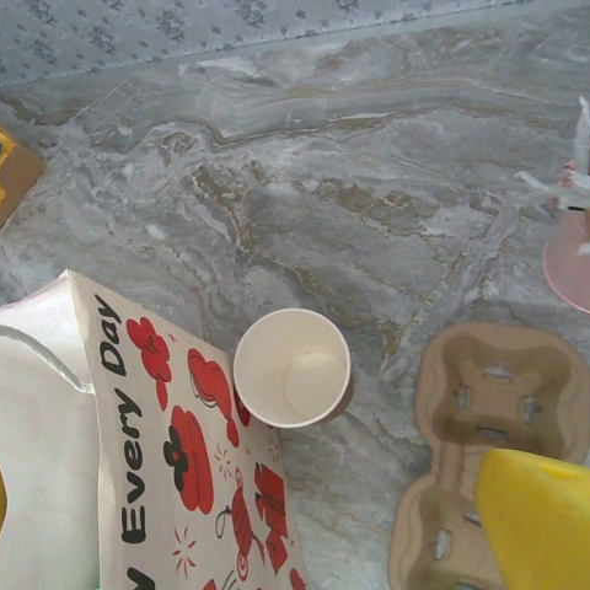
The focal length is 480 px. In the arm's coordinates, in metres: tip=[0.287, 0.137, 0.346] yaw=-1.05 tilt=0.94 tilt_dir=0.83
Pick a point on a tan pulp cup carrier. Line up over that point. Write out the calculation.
Tan pulp cup carrier: pixel (492, 406)
Going straight down, the gripper lands at: (398, 502)
Offset right in the image ≈ 0.076 m
Offset up in the image ≈ 0.067 m
Image right, in the arm's axes = (cos(yaw), sin(yaw)) = (cos(-1.05), sin(-1.05)) = (0.498, -0.867)
Image up, in the arm's axes = (-sin(yaw), cos(yaw)) = (0.867, 0.498)
Move = offset right × image right + offset up × image up = 0.076 × (0.498, -0.867) + 0.067 × (0.867, 0.498) = (0.096, -0.033) m
New position = tip + move = (0.287, 0.137) + (0.096, -0.033) = (0.383, 0.104) m
Distance to move = √(0.096² + (-0.033)²) = 0.102 m
Lined up to begin with (within 0.02 m)? 0.102 ≥ 0.02, so no
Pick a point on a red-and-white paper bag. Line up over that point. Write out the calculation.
Red-and-white paper bag: pixel (172, 467)
Going straight down, the gripper lands at: (398, 502)
Offset right in the image ≈ -0.085 m
Offset up in the image ≈ 0.015 m
Image right, in the arm's axes = (cos(yaw), sin(yaw)) = (cos(-1.05), sin(-1.05)) = (0.498, -0.867)
Image up, in the arm's axes = (-sin(yaw), cos(yaw)) = (0.867, 0.498)
Move = offset right × image right + offset up × image up = -0.085 × (0.498, -0.867) + 0.015 × (0.867, 0.498) = (-0.029, 0.081) m
New position = tip + move = (0.287, 0.137) + (-0.029, 0.081) = (0.258, 0.218) m
Distance to move = √((-0.029)² + 0.081²) = 0.086 m
Lined up to begin with (within 0.02 m)? 0.086 ≥ 0.02, so no
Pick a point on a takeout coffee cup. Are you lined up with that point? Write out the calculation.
Takeout coffee cup: pixel (293, 366)
Going straight down, the gripper lands at: (398, 502)
Offset right in the image ≈ -0.079 m
Offset up in the image ≈ 0.118 m
Image right, in the arm's axes = (cos(yaw), sin(yaw)) = (cos(-1.05), sin(-1.05)) = (0.498, -0.867)
Image up, in the arm's axes = (-sin(yaw), cos(yaw)) = (0.867, 0.498)
Move = offset right × image right + offset up × image up = -0.079 × (0.498, -0.867) + 0.118 × (0.867, 0.498) = (0.063, 0.127) m
New position = tip + move = (0.287, 0.137) + (0.063, 0.127) = (0.350, 0.264) m
Distance to move = √(0.063² + 0.127²) = 0.142 m
Lined up (within 0.02 m)? 0.142 ≥ 0.02, so no
